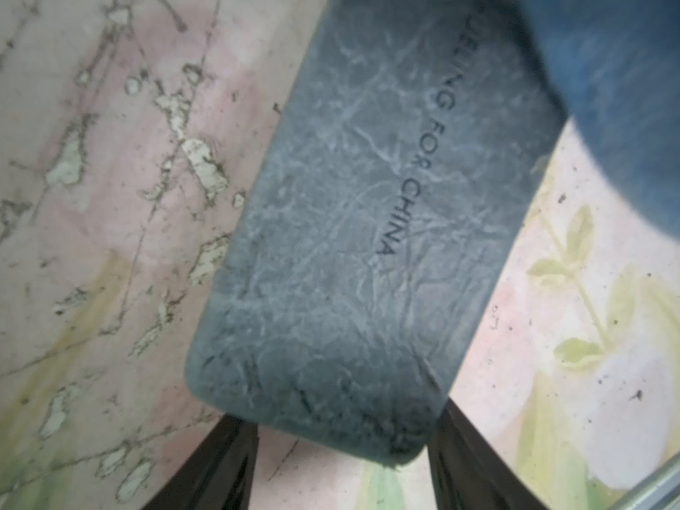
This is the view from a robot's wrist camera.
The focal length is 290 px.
dist the spot at pixel (140, 157) to the eyeglass case at pixel (359, 265):
7 cm
the spot at pixel (640, 491) vs the spot at pixel (434, 149) farther:
The spot at pixel (640, 491)
the eyeglass case at pixel (359, 265) depth:
7 cm
estimated depth of the spot at pixel (659, 258):
13 cm
the spot at pixel (536, 241) distance from viewpoint:
11 cm
distant one of the spot at pixel (531, 324), the spot at pixel (184, 442):
The spot at pixel (531, 324)
the spot at pixel (140, 157) depth estimate:
8 cm
